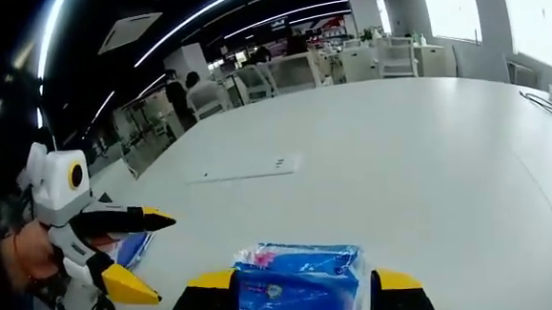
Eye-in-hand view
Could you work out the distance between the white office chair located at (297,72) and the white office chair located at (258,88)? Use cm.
95.4 cm.
